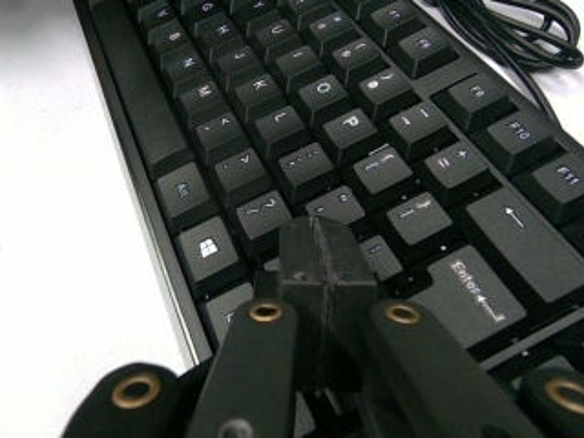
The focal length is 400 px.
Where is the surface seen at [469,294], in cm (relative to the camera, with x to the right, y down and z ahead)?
(4.5, 1.9, 10.2)

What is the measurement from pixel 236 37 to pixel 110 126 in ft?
0.218

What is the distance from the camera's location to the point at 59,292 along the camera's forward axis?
13.4 cm

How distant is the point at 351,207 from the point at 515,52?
0.102 metres

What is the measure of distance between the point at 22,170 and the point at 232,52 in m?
0.103

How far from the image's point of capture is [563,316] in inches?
3.94

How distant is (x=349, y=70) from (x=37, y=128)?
14.1cm

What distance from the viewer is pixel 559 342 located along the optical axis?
0.317ft

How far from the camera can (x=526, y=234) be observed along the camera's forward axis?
0.350ft

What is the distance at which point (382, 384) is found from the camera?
0.063 meters

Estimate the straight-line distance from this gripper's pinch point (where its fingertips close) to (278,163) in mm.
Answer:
31

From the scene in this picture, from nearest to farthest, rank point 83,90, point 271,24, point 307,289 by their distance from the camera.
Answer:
point 307,289 < point 271,24 < point 83,90

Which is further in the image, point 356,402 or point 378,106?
point 378,106

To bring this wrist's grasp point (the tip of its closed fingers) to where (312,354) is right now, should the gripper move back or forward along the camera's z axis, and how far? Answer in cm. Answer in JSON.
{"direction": "back", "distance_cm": 4.1}

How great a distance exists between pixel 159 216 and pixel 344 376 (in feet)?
0.272

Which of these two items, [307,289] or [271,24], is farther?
[271,24]

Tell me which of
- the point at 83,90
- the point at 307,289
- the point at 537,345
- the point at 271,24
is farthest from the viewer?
the point at 83,90

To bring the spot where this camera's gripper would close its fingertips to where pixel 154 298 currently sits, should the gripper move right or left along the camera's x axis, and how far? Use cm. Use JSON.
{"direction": "left", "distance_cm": 4.8}

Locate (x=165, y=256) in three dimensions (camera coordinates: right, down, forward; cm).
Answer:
(-4.0, 1.2, 12.2)

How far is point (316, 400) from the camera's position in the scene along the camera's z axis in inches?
3.26

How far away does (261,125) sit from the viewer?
0.446 ft

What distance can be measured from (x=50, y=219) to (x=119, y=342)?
61 millimetres

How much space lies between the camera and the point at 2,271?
141mm

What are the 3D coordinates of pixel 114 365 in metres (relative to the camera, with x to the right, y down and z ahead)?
(-0.055, 0.045, 0.119)

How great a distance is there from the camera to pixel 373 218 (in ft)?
0.389

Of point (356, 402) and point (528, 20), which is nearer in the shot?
point (356, 402)

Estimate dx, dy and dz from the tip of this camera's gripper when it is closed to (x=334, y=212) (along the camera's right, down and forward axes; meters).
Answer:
(0.009, -0.008, 0.005)
